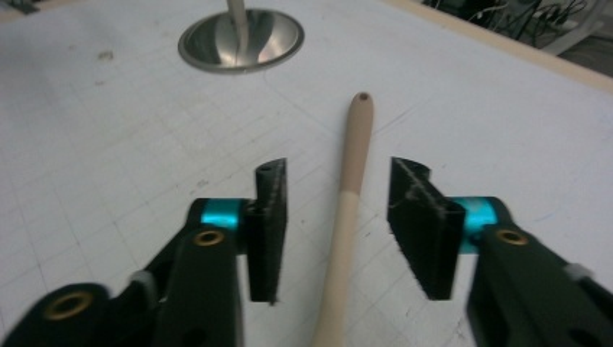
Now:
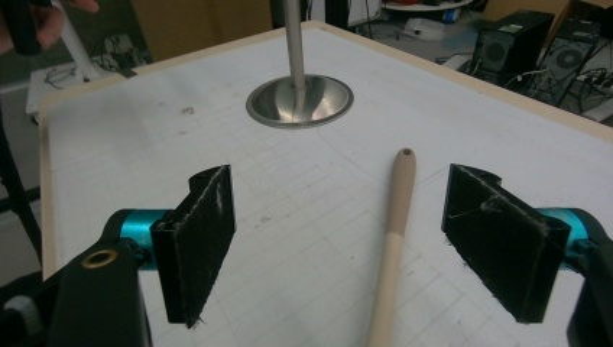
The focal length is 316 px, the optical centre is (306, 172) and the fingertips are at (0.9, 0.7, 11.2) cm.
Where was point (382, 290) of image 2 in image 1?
[335, 257]
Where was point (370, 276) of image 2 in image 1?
[323, 242]
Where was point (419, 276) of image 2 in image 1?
[377, 237]
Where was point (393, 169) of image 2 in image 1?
[349, 117]
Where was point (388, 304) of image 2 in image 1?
[342, 272]
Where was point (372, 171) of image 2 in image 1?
[325, 120]
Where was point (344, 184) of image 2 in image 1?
[294, 137]
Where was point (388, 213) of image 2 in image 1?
[342, 168]
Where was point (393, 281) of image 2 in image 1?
[348, 246]
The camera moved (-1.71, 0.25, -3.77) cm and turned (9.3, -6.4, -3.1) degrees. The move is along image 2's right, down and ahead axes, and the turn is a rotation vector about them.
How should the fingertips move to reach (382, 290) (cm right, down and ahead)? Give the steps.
Same point in image 1: (335, 257)
Lens distortion: small
Without the rotation = (335, 257) rotated by (-9.3, 6.4, 3.1) degrees = (368, 320)
Parallax in y = 320 − 290 = 30 px
Pixels from centre = 320 − 172 = 148 px
Depth = (focal length × move down − pixels from centre × move ahead) / parallax = (316 × 0.25 − 148 × (-3.77)) / 30 = (79 − (-557.96)) / 30 = 636.96 / 30 = 21.2 cm
Right of the camera = (x − centre x) × depth / focal length = (382 − 306) × 21.2 / 316 = 5.1 cm
Down from the camera = (y − centre y) × depth / focal length = (290 − 172) × 21.2 / 316 = 7.9 cm
From the fingertips = (right, down, depth) − fingertips = (5.1, 7.9, 21.2) − (0.9, 0.7, 11.2) = (4.2, 7.2, 10.0) cm
Between the fingers? no
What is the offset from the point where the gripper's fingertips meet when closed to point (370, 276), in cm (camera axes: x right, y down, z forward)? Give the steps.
Same point in image 1: (323, 242)
Lens distortion: small
Without the rotation = (323, 242) rotated by (-9.3, 6.4, 3.1) degrees = (355, 301)
Parallax in y = 301 − 276 = 25 px
Pixels from centre = 301 − 172 = 129 px
Depth = (focal length × move down − pixels from centre × move ahead) / parallax = (316 × 0.25 − 129 × (-3.77)) / 25 = (79 − (-486.33)) / 25 = 565.33 / 25 = 22.6 cm
Right of the camera = (x − centre x) × depth / focal length = (370 − 306) × 22.6 / 316 = 4.6 cm
Down from the camera = (y − centre y) × depth / focal length = (276 − 172) × 22.6 / 316 = 7.4 cm
From the fingertips = (right, down, depth) − fingertips = (4.6, 7.4, 22.6) − (0.9, 0.7, 11.2) = (3.7, 6.7, 11.4) cm
Between the fingers? no
